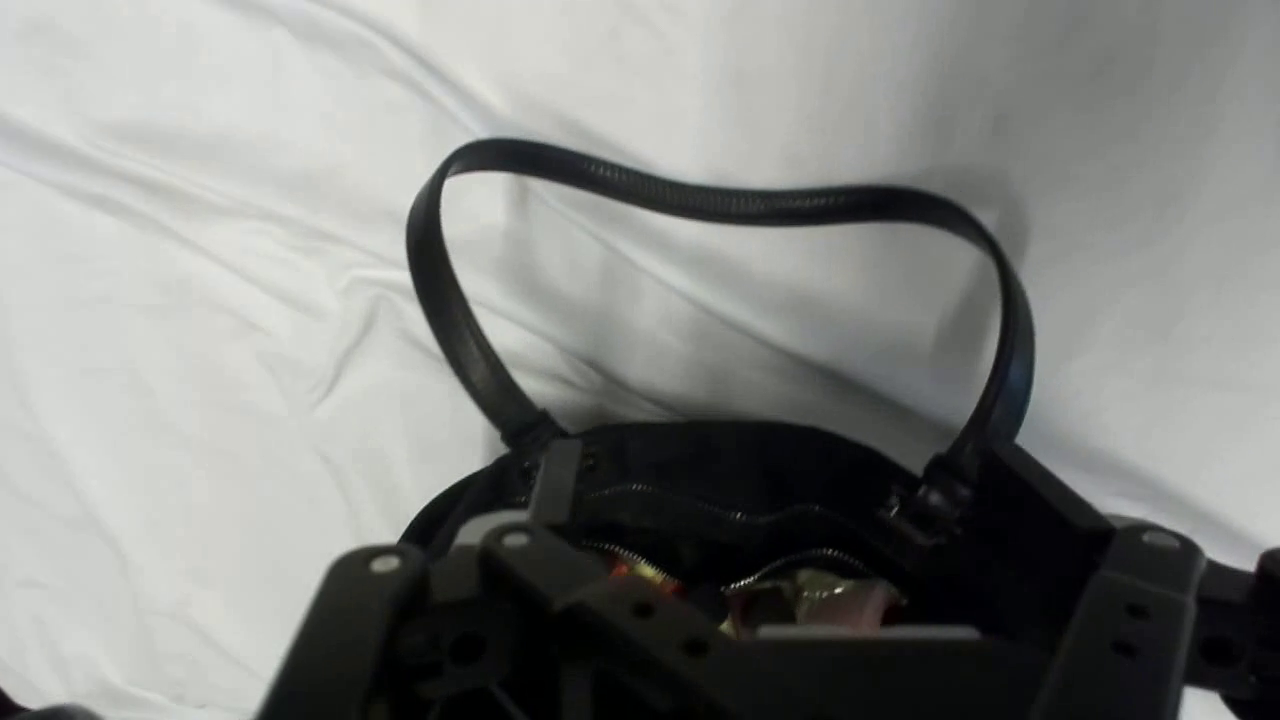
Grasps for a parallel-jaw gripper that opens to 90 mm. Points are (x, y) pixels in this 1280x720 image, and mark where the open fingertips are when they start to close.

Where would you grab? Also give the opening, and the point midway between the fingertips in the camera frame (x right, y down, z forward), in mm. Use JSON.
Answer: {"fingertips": [[414, 331], [588, 302]], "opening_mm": 69, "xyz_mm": [-51, -16, 253]}

